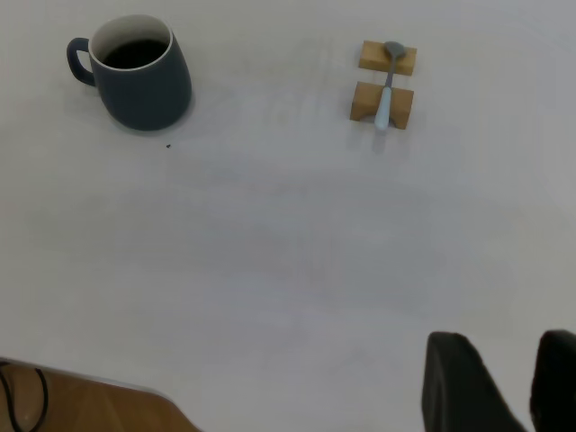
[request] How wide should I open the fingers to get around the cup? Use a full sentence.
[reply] The real-world width of the cup is close to 3.6 in.
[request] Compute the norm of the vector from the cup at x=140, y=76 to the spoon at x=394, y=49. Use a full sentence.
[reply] The distance separating the cup at x=140, y=76 and the spoon at x=394, y=49 is roughly 11.3 in.
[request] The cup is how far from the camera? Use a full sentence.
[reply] The distance from the camera to the cup is 20.2 in.
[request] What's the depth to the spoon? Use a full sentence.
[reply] In camera coordinates, the spoon has a depth of 24.5 in.
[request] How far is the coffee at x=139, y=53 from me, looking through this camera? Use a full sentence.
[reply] The distance between the camera and the coffee at x=139, y=53 comes out to 22.4 in.
